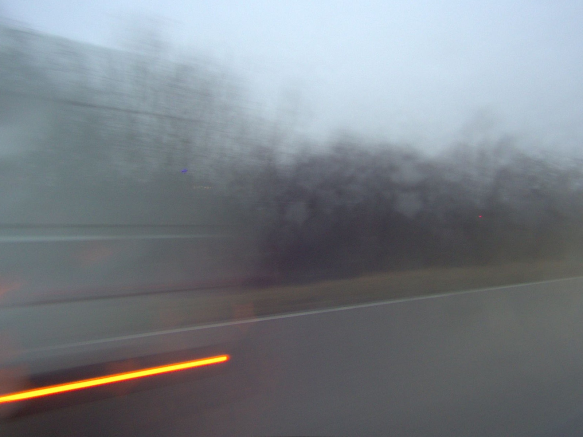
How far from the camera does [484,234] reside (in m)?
16.8

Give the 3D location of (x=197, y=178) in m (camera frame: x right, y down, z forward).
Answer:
(-0.57, -0.23, 2.19)

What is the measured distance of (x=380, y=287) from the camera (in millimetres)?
8055

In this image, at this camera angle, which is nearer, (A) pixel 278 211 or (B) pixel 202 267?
(B) pixel 202 267

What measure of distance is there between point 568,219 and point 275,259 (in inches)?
887

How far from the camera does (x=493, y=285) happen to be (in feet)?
27.5

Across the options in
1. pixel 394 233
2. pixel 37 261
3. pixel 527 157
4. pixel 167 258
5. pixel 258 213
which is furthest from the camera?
pixel 527 157

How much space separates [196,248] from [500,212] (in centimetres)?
1988

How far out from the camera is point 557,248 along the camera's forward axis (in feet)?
60.8

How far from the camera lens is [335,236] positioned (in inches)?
103

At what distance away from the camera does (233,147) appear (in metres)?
2.33

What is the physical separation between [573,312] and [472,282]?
271 centimetres

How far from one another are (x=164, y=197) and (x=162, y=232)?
192 millimetres

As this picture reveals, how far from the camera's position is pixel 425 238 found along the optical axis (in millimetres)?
13882

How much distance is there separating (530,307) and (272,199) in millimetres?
5775

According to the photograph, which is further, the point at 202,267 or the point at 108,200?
the point at 202,267

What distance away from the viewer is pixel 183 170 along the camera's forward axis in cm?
217

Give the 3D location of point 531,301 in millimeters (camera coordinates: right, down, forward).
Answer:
(4627, 1544, 6804)

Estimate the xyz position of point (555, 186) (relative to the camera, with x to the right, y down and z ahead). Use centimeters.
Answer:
(1503, -177, 2007)

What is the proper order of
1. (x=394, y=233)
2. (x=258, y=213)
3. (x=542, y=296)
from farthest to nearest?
(x=394, y=233) → (x=542, y=296) → (x=258, y=213)

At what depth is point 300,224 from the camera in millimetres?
2534

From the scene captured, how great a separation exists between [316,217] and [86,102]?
1.55m

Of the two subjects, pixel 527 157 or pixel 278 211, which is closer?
pixel 278 211
